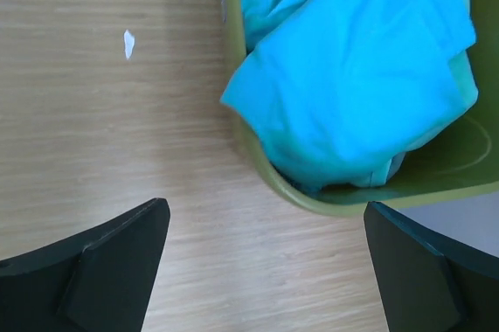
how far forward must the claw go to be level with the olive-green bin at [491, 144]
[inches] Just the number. 5.7
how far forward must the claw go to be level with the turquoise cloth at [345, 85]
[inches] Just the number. 4.8
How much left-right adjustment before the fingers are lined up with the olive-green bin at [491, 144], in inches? right by 8.5
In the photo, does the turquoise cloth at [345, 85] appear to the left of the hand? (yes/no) no
